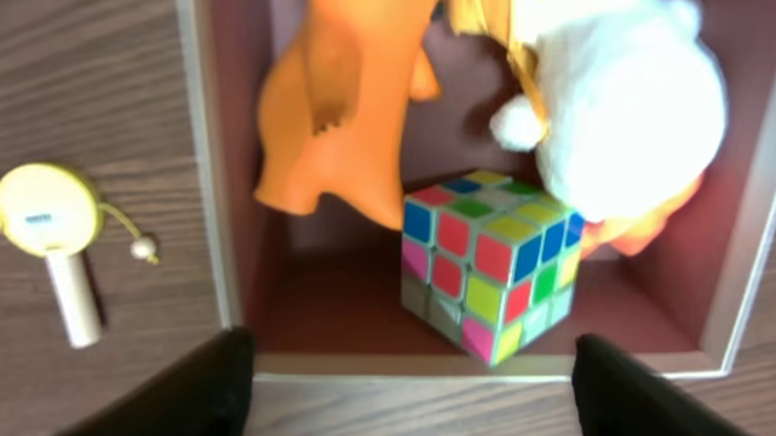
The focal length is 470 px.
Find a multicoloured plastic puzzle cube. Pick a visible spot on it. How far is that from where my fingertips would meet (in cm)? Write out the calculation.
Where the fingertips would meet: at (412, 348), depth ≈ 9.5 cm
Multicoloured plastic puzzle cube: at (492, 234), depth ≈ 16.9 cm
Forward = object depth - fingertip depth = 16.9 - 9.5 = 7.4 cm
Right of the fingertips ≈ 2.9 cm
Down from the fingertips ≈ -1.6 cm
Total distance = √(forward² + right² + down²) = √(7.4² + 2.9² + (-1.6)²) = 8.1 cm
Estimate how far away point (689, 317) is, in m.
0.197
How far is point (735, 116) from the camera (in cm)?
17.3
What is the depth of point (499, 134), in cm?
18.7
